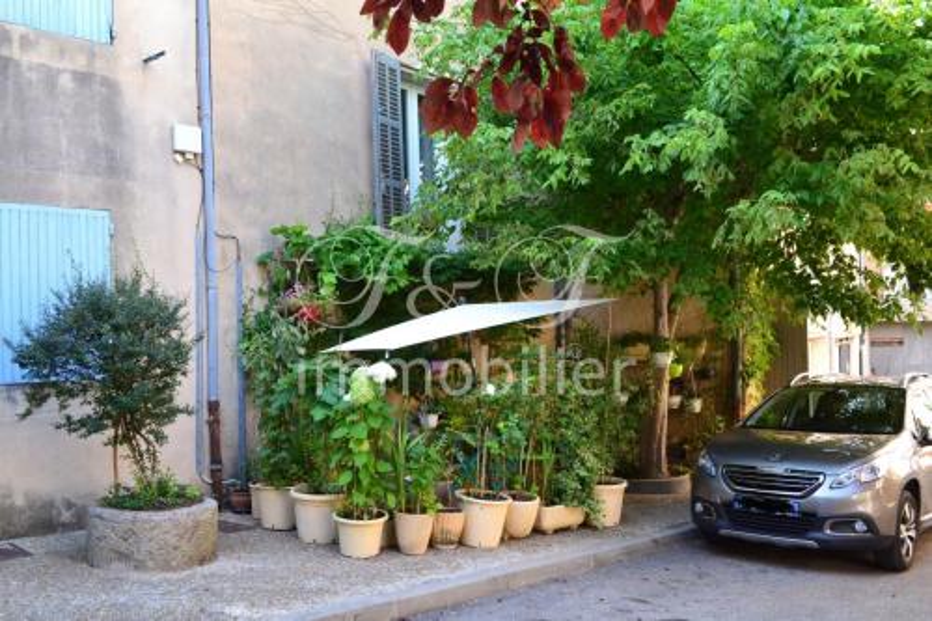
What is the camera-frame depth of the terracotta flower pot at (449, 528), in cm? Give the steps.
Edge pixels: (447, 507), (447, 548)
Real size across the line of sight: about 33.8 cm
Apparent size = 548 - 507 = 41 px
Focal length: about 940 px
Distance = focal length * real size / apparent size = 940 * 33.8 / 41 = 774.9 cm
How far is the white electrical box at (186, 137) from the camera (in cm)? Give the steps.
Edge pixels: (186, 124), (186, 154)
Real size across the line of sight: about 28.3 cm
Apparent size = 154 - 124 = 30 px
Distance = focal length * real size / apparent size = 940 * 28.3 / 30 = 886.7 cm
